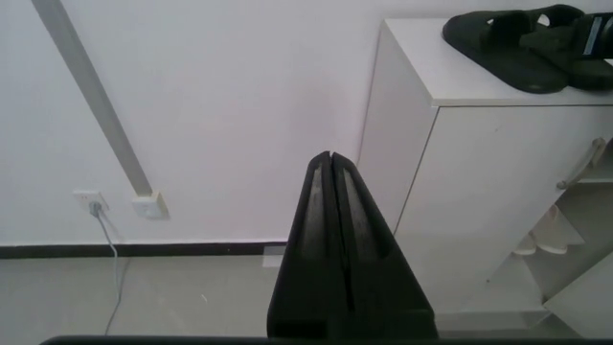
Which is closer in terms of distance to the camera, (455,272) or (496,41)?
(496,41)

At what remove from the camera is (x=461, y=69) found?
42.4cm

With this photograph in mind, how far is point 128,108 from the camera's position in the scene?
709mm

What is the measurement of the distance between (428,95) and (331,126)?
0.38 m

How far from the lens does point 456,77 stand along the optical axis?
40.7 centimetres

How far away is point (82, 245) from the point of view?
1.04 metres

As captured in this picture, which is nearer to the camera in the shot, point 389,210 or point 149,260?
point 389,210

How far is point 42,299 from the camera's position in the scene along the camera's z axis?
0.99m

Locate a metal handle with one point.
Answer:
(579, 163)

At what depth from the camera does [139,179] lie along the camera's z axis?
838 mm

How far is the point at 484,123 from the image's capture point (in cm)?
39.3

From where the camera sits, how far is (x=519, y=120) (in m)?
0.40

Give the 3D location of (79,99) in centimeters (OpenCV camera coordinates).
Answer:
(-48.9, -17.4, 68.3)

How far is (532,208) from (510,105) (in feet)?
0.81

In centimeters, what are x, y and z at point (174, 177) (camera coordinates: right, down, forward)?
(-34.7, 0.0, 85.1)

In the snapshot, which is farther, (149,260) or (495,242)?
(149,260)

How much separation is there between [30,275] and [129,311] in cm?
38.4

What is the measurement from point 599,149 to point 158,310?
1125 millimetres
